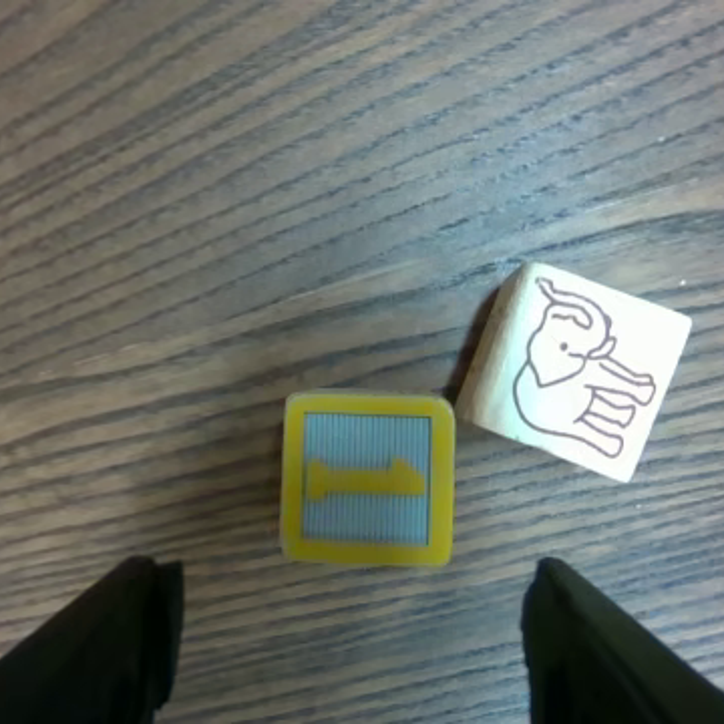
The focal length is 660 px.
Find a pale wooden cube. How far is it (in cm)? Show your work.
Location: (580, 350)
Edge pixels: (541, 448), (604, 287)
Size in pixels = sqrt((604 - 541)**2 + (448 - 287)**2) = 173 px
True size ~ 2.9 cm
Depth = focal length * true size / size in pixels = 660 * 2.9 / 173 = 11.1 cm
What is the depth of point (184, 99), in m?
0.150
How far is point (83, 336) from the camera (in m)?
0.152
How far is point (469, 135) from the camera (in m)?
0.143
